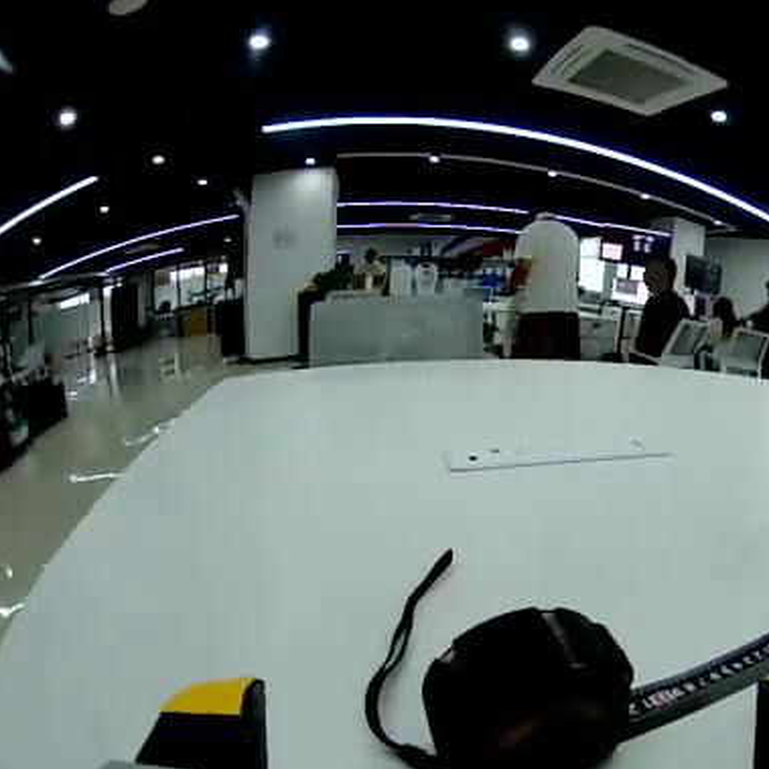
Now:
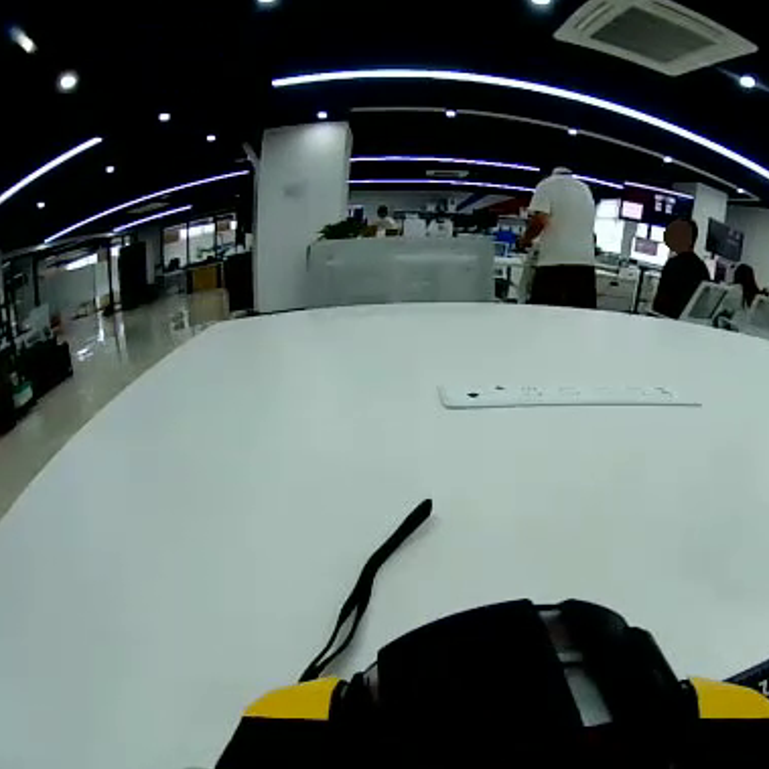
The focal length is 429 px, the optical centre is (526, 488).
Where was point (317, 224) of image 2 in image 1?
[307, 271]
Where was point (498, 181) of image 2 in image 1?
[481, 224]
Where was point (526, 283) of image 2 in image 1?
[511, 328]
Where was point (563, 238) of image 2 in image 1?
[546, 284]
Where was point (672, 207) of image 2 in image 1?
[650, 246]
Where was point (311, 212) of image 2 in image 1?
[300, 258]
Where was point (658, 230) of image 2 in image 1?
[638, 270]
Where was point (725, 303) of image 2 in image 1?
[705, 337]
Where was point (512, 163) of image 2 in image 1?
[495, 206]
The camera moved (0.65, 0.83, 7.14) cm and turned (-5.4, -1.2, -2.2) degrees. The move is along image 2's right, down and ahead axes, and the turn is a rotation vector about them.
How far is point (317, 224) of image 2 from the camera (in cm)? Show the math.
Same point in image 1: (307, 271)
Lens distortion: too large to triangulate
Estimated depth: about 405.5 cm
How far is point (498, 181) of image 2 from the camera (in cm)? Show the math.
Same point in image 1: (481, 224)
Lens distortion: too large to triangulate
Estimated depth: about 520.9 cm
